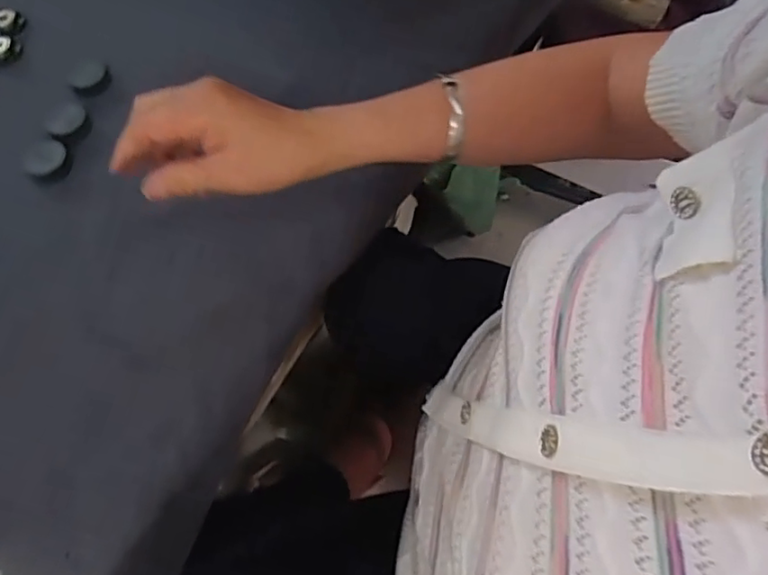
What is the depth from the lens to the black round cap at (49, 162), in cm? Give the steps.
Edges: (23, 160), (70, 160)
Real size across the view: about 3.7 cm
Apparent size = 70 - 23 = 47 px
Focal length: about 570 px
Distance = focal length * real size / apparent size = 570 * 3.7 / 47 = 44.9 cm
